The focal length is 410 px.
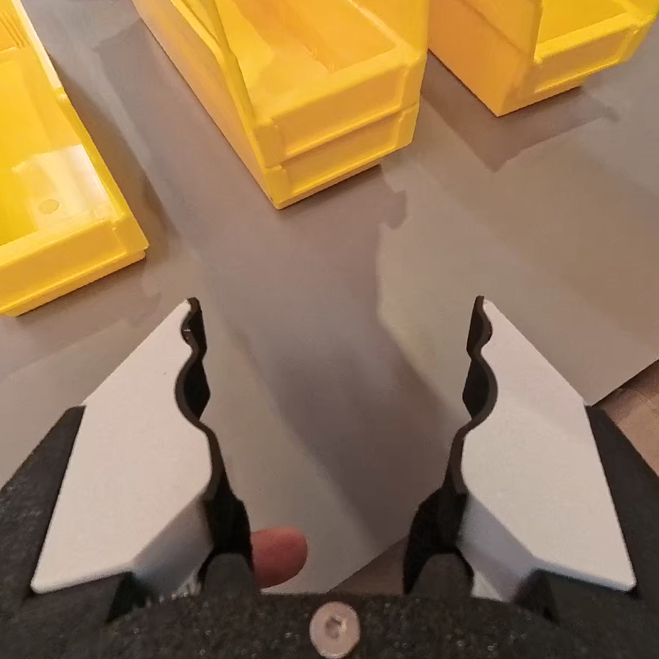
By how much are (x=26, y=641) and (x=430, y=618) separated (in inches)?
1.99

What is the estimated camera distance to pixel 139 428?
0.273 ft

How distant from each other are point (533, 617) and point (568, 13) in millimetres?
398

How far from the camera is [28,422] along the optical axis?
214mm

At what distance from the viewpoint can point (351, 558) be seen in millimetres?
178

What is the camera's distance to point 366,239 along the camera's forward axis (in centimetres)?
25.8

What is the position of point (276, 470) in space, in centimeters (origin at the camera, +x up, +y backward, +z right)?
(-6.8, -19.7, -2.5)

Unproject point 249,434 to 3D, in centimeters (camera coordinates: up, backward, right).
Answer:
(-5.3, -20.6, -3.9)

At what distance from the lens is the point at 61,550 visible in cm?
6.2

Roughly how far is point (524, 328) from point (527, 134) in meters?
0.16

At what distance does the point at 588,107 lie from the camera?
30.4 cm

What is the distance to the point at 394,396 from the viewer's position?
0.21m

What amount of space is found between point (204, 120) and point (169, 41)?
50mm

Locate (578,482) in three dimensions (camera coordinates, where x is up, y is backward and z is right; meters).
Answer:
(-0.027, -0.070, 0.044)

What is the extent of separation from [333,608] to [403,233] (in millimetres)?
233

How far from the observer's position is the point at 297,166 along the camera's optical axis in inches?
9.09

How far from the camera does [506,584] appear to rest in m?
0.07
